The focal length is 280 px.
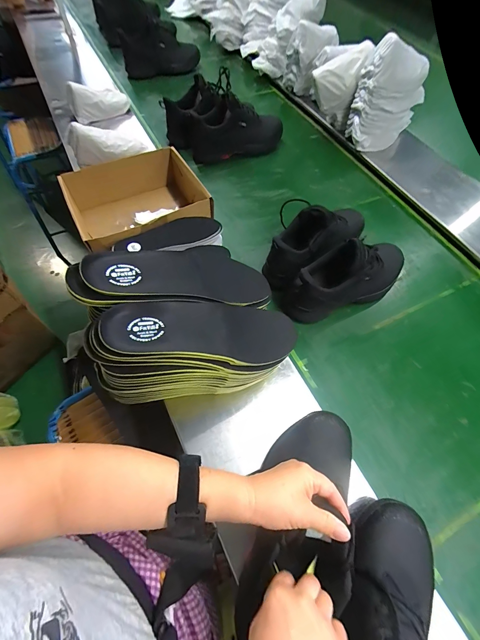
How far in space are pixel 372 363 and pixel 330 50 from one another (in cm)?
90.0

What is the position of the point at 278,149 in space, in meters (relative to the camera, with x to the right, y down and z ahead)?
(0.118, -0.525, 0.871)

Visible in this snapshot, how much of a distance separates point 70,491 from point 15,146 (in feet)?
6.126

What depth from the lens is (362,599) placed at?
1.001 ft

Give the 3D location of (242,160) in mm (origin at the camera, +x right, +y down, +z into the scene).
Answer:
(9, -473, 841)

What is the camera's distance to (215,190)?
80.4 centimetres

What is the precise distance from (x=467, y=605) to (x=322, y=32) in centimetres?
136.6

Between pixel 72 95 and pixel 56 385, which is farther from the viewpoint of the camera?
pixel 56 385

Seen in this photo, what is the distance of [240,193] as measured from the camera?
2.642ft

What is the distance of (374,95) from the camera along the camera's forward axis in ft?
2.420

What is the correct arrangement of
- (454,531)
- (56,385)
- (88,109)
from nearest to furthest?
(454,531) → (88,109) → (56,385)

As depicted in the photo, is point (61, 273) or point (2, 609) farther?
point (61, 273)

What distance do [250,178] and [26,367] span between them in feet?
3.650

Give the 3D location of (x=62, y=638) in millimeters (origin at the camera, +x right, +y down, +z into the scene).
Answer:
(-103, 183, 163)

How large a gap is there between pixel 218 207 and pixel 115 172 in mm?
259

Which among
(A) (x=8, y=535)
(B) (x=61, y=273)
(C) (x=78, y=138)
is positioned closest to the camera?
(A) (x=8, y=535)

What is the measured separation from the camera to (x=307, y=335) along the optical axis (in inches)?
23.11

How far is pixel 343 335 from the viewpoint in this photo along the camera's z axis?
594mm

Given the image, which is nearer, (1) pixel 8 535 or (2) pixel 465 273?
(1) pixel 8 535

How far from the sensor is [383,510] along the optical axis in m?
0.373

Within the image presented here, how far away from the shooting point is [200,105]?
0.826 metres

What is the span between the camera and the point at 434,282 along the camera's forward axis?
0.665 meters

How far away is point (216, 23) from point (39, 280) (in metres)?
1.384
